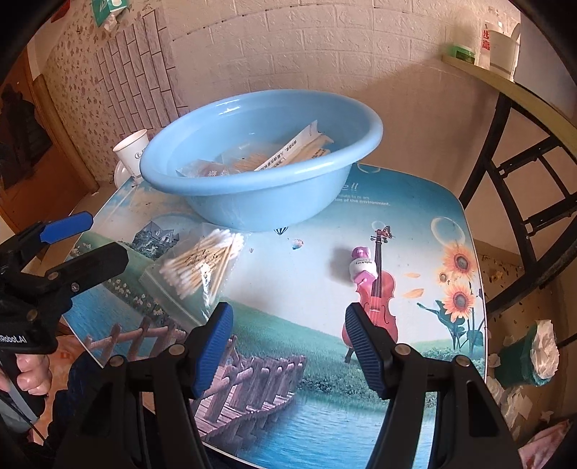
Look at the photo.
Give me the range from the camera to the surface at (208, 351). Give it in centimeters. 7.8 centimetres.
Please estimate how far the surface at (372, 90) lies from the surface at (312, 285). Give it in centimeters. 60.9 centimetres.
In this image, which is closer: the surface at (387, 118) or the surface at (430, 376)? The surface at (430, 376).
